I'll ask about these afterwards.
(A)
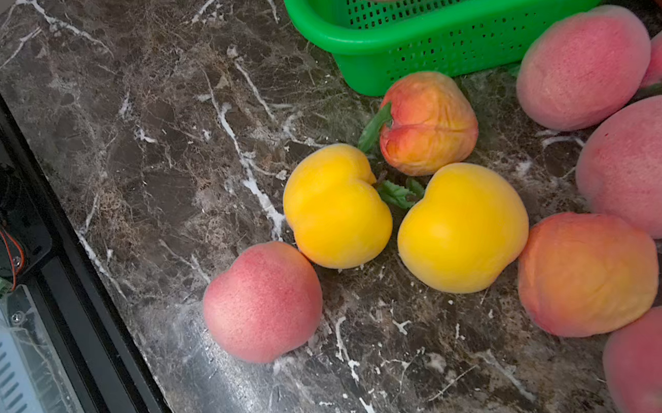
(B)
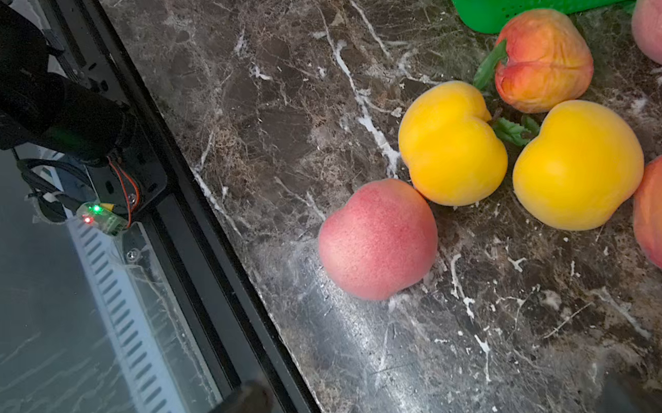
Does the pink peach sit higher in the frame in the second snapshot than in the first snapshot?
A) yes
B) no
A
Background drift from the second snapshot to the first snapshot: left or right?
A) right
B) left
B
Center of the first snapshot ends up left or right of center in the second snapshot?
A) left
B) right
B
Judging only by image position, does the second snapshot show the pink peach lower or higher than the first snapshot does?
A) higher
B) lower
A
